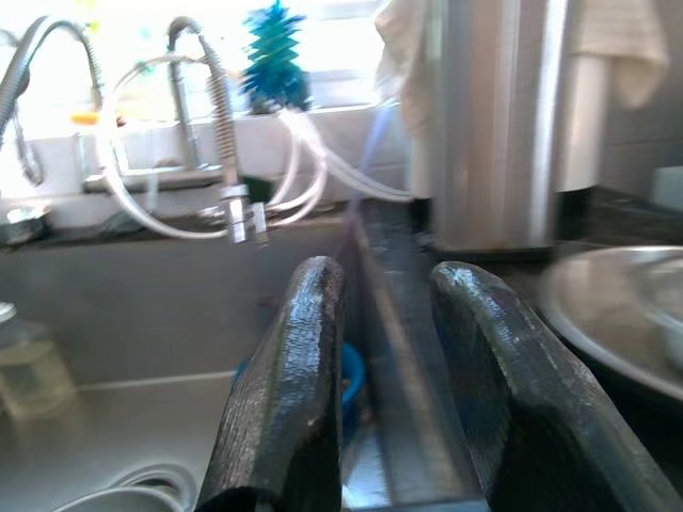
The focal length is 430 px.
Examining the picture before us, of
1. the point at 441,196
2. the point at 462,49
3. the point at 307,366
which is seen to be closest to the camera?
the point at 307,366

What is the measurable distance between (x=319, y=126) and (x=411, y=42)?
169 millimetres

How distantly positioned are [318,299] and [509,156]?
31.8 centimetres

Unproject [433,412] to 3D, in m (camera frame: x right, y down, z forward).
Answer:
(0.048, 0.082, 0.212)

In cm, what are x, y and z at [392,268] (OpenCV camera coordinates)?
(4.9, 1.8, 38.4)

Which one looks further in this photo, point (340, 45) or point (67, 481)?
point (340, 45)

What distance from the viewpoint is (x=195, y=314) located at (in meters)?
0.583

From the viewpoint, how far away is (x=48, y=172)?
0.578 metres

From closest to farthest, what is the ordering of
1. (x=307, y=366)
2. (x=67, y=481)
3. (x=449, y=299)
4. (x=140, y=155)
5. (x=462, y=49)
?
(x=307, y=366), (x=449, y=299), (x=462, y=49), (x=67, y=481), (x=140, y=155)

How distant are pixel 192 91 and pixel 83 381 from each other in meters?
0.439

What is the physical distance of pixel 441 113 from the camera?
0.362 m

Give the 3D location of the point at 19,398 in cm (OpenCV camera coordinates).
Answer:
(-41.8, 19.8, 55.8)

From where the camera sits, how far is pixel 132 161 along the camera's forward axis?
569 mm

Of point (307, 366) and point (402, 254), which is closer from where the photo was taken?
point (307, 366)

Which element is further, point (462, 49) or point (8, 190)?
point (8, 190)

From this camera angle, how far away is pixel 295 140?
0.550 m

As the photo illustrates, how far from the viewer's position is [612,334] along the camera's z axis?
0.218 meters

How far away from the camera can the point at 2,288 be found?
0.555 meters

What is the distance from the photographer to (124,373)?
61.4cm

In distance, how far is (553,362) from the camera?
62mm

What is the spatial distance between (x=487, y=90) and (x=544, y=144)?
6.5 cm

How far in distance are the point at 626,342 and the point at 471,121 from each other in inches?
8.06

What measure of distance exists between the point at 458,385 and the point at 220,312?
1.761 feet
